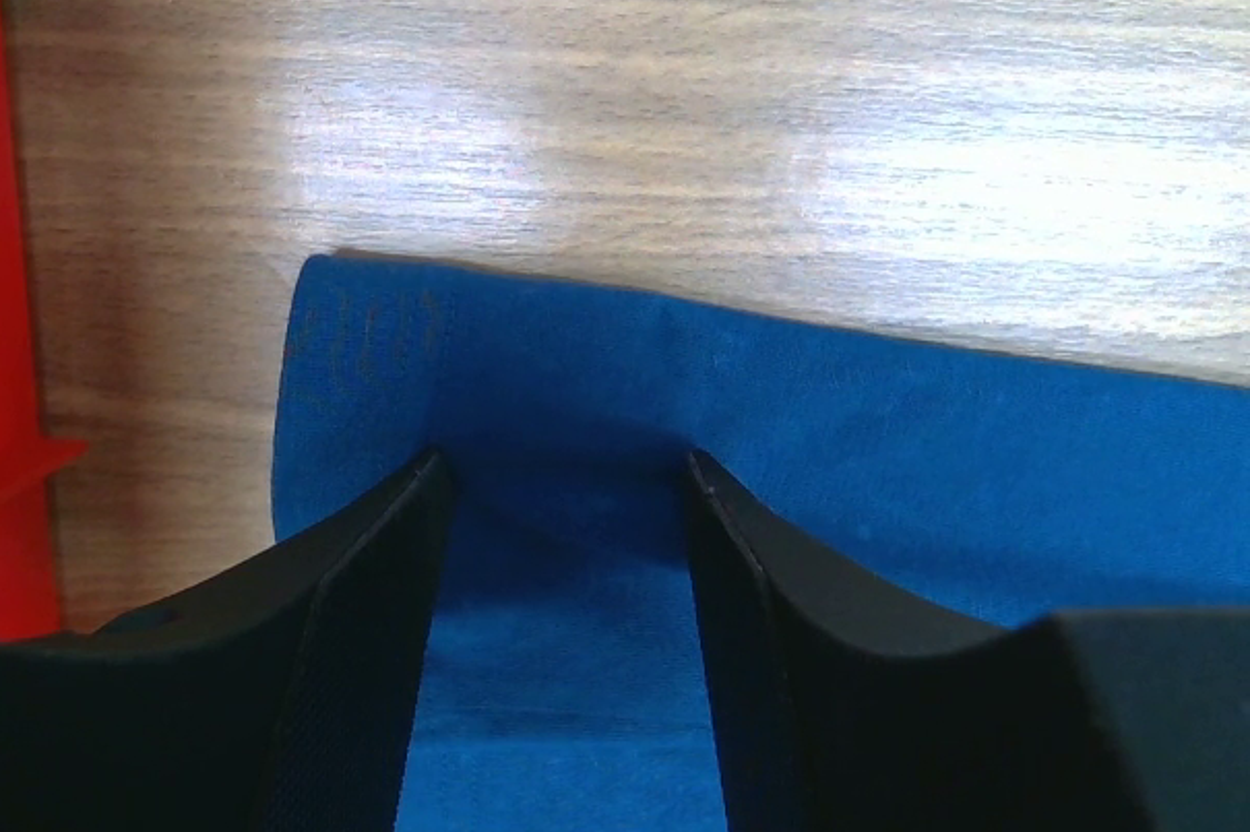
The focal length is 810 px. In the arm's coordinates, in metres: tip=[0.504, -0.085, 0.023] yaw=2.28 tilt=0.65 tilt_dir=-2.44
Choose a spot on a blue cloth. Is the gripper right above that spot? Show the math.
Blue cloth: pixel (1017, 490)
Spot straight below the gripper: (560, 465)
Error right in the image ~ 0.086 m
Error up in the image ~ -0.005 m
Image right, in the arm's axes = (cos(yaw), sin(yaw)) = (cos(2.28), sin(2.28)) = (-0.651, 0.759)
Image up, in the arm's axes = (-sin(yaw), cos(yaw)) = (-0.759, -0.651)
Move = error right * image right + error up * image up = 0.086 * (-0.651, 0.759) + (-0.005) * (-0.759, -0.651) = (-0.052, 0.069) m
New position = tip + move = (0.504, -0.085) + (-0.052, 0.069) = (0.452, -0.016) m
Length of the move = sqrt((-0.052)**2 + 0.069**2) = 0.086 m
Lined up (within 0.02 m)? 0.086 >= 0.02, so no
